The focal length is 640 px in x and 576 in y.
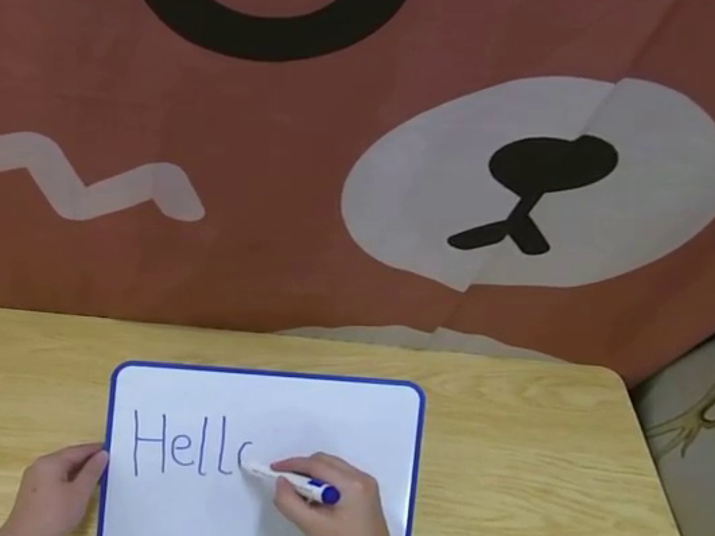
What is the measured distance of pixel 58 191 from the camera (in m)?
0.565

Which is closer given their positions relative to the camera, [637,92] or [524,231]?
[637,92]

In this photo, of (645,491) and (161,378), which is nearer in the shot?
(161,378)

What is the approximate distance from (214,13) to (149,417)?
383mm

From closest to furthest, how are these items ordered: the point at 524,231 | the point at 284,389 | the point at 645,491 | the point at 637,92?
the point at 637,92 < the point at 284,389 < the point at 524,231 < the point at 645,491

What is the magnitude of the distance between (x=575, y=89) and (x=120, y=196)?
38.6cm

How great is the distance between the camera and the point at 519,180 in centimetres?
60.5

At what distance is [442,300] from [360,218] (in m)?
0.183

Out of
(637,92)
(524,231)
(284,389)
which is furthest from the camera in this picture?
(524,231)

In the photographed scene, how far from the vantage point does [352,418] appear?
1.984 feet

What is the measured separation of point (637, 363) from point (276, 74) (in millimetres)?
631

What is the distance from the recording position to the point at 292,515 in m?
0.494

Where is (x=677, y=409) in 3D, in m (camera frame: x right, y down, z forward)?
(0.377, 0.192, 0.831)

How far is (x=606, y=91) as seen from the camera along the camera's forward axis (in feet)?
1.723

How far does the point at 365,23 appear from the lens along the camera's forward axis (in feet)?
1.503

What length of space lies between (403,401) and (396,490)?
3.84 inches

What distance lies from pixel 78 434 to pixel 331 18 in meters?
0.533

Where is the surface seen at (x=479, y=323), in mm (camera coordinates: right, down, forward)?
(144, 75, 803)

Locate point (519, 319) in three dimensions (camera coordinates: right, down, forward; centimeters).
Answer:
(18.8, 7.0, 79.4)

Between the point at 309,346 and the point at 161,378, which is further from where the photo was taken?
the point at 309,346

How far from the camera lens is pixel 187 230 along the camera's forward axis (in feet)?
2.004

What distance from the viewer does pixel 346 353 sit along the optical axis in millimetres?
829

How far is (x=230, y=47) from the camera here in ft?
1.512
